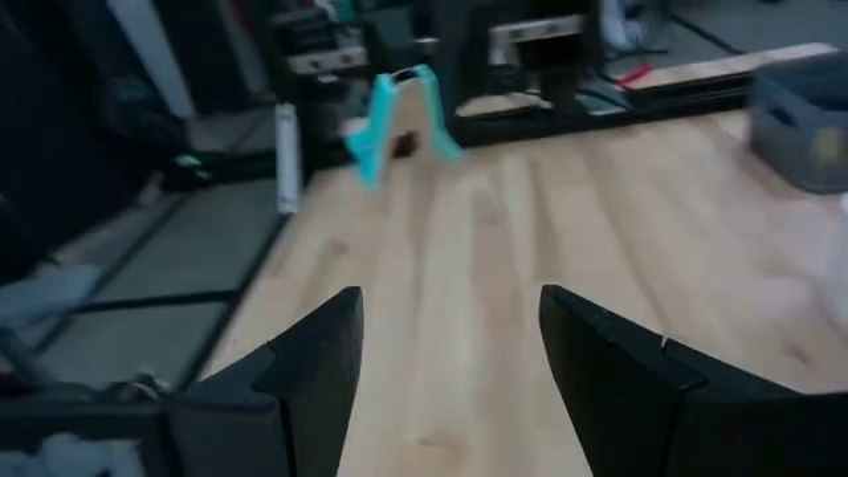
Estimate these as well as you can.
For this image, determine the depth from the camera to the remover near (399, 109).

173 mm

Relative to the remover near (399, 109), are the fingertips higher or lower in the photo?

lower

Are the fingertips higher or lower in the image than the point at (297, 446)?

higher

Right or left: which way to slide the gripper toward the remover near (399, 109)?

left

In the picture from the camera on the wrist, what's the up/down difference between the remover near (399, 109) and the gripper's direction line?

up by 43 mm

